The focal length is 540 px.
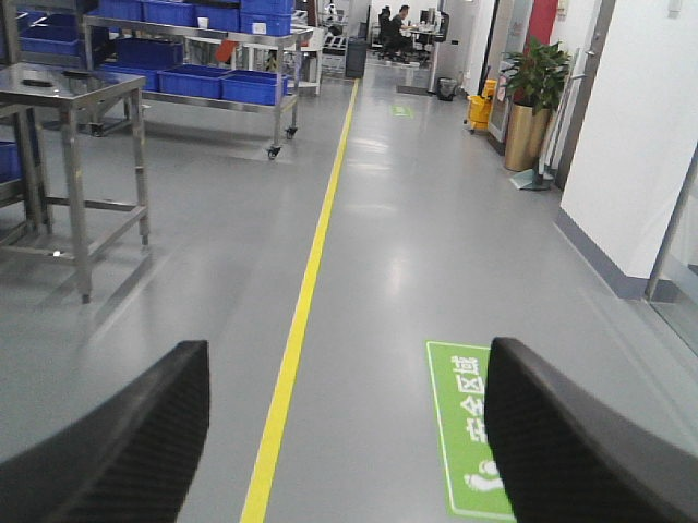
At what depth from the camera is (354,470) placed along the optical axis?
143.7 cm

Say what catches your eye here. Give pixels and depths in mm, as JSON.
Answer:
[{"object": "white wall", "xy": [644, 142], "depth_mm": 2480}]

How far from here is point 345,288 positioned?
2345mm

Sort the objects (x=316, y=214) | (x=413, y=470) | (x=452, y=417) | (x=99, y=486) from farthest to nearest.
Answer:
(x=316, y=214)
(x=452, y=417)
(x=413, y=470)
(x=99, y=486)

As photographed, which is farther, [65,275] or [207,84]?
[207,84]

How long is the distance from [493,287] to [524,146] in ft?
7.52

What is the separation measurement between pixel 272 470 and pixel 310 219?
1797 mm

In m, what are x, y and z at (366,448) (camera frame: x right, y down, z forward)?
(0.049, 0.572, 1.509)

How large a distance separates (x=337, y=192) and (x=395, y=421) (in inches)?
83.48

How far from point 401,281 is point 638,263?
1.07m

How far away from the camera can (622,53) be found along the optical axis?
9.143 feet

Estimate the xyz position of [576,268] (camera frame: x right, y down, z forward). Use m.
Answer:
(1.160, 0.128, 2.778)

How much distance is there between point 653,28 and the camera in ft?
8.28

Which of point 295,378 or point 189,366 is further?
point 295,378

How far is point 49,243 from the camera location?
2487mm

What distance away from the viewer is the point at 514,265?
108.06 inches

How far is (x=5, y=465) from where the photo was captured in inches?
2.97

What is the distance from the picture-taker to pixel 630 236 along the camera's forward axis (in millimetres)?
2488
